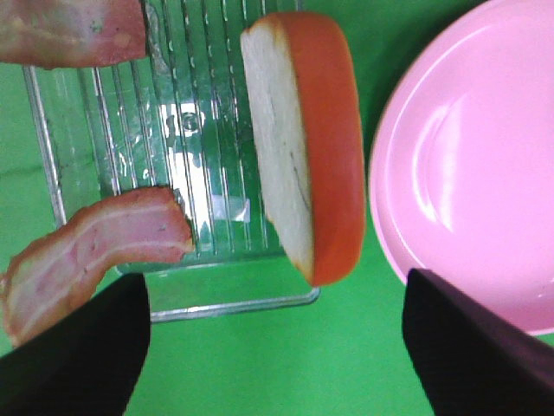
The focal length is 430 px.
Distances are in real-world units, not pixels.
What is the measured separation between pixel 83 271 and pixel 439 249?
21.7 centimetres

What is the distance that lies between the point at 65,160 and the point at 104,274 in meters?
0.07

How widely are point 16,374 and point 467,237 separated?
0.894 feet

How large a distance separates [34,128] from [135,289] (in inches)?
7.49

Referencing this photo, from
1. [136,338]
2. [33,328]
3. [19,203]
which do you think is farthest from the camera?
[19,203]

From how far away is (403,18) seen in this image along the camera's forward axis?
0.25 m

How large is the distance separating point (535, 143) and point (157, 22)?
24.1 centimetres

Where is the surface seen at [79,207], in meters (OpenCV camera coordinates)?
(-0.121, 0.012, 0.266)

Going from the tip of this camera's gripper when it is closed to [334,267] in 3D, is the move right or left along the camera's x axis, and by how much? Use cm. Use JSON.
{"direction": "right", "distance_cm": 2.1}

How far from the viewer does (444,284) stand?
4.20 inches

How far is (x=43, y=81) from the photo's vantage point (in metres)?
0.25

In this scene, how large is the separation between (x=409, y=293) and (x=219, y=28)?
0.623 feet

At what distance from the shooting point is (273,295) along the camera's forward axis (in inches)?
11.41

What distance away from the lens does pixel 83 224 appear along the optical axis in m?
0.23

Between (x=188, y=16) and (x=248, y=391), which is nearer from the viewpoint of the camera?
(x=188, y=16)

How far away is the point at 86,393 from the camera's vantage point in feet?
0.27

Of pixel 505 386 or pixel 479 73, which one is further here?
pixel 479 73

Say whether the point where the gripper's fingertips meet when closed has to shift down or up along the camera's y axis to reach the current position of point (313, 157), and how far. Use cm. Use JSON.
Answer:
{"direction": "up", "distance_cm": 4.1}

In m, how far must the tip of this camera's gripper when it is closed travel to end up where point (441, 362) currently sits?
0.04

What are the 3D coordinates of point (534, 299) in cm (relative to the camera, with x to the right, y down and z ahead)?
(17.4, 7.4, 28.9)

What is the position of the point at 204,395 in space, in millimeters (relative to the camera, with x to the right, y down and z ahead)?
(-50, 146, 305)

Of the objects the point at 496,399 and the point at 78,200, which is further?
the point at 78,200

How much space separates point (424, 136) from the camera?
262 millimetres

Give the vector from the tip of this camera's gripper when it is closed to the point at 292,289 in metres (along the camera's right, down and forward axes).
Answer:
(0.011, 0.036, 0.169)

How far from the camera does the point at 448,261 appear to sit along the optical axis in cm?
28.6

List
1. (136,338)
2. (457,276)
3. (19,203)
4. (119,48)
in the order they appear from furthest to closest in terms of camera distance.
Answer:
(457,276), (19,203), (119,48), (136,338)

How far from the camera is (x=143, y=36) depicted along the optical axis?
24.2 centimetres
